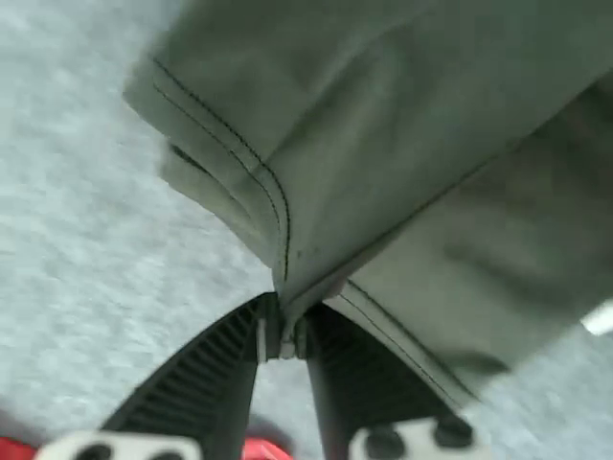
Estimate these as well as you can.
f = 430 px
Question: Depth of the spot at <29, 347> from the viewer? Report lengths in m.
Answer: The depth is 0.218 m.

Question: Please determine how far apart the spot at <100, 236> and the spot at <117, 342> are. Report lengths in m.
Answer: Straight line: 0.055 m.

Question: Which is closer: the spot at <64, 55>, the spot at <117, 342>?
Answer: The spot at <64, 55>.

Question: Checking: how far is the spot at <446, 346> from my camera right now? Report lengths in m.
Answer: Close to 0.172 m.

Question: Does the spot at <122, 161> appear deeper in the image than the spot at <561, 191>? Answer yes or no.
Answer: yes

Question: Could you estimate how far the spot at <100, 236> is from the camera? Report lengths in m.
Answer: About 0.193 m.

